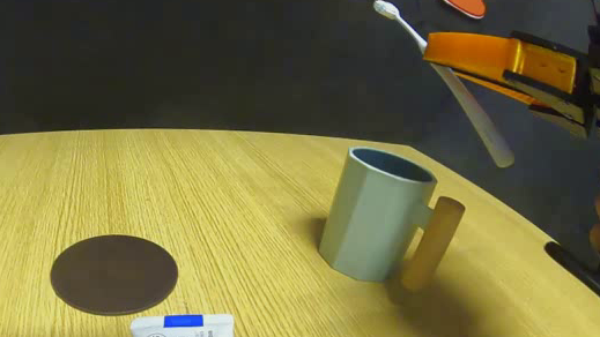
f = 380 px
Operator: The round brown coaster at (x=113, y=275): more than 0.1 m from the lens or not?
A. No
B. Yes
Robot: B
Operator: Let me know the depth of the spot at pixel (x=380, y=162).
A. 2.745 m
B. 0.685 m
C. 1.371 m
D. 0.342 m
Robot: D
Operator: distance the spot at pixel (x=308, y=97) and the pale blue cup at (x=376, y=216)
A. 0.923 m
B. 0.650 m
C. 0.457 m
D. 1.313 m
Robot: C
Operator: depth from camera for the pale blue cup at (x=376, y=216)
A. 0.296 m
B. 0.169 m
Robot: A
